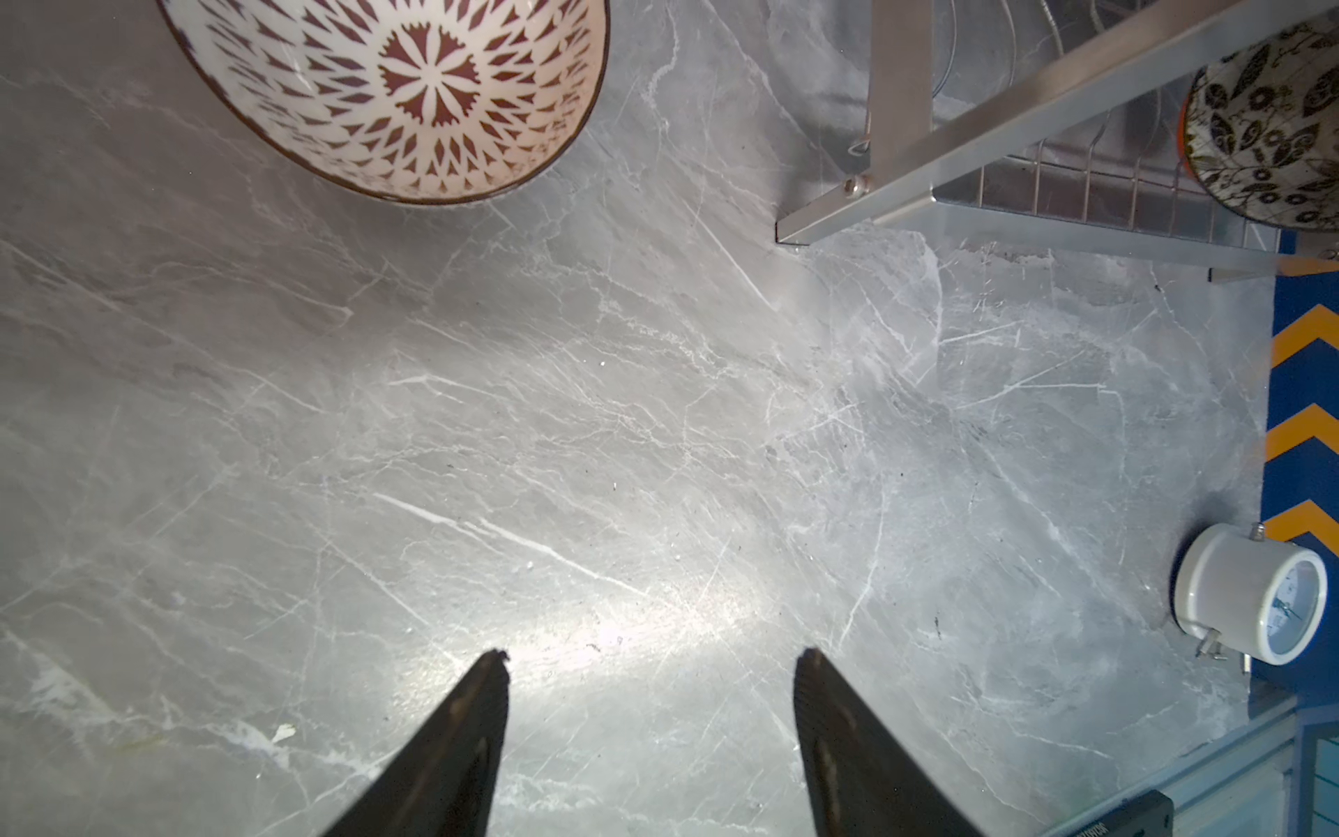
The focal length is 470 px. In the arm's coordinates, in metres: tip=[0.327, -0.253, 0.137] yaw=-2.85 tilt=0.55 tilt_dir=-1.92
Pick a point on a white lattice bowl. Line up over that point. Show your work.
White lattice bowl: at (425, 100)
Spot straight below the gripper: (562, 522)
Gap right in the picture ~ -0.050 m
Gap up in the picture ~ 0.154 m
Picture right, in the arm's axes = (cos(yaw), sin(yaw)) = (cos(-2.85), sin(-2.85)) = (-0.958, -0.287)
Picture up, in the arm's axes = (-sin(yaw), cos(yaw)) = (0.287, -0.958)
Move = gap right * picture right + gap up * picture up = -0.050 * (-0.958, -0.287) + 0.154 * (0.287, -0.958) = (0.092, -0.133) m
Target = tip + move = (0.327, -0.253) + (0.092, -0.133) = (0.419, -0.386) m
Distance to move = sqrt(0.092**2 + (-0.133)**2) = 0.162 m
Lined up before moving (within 0.02 m)? 0.162 >= 0.02, so no
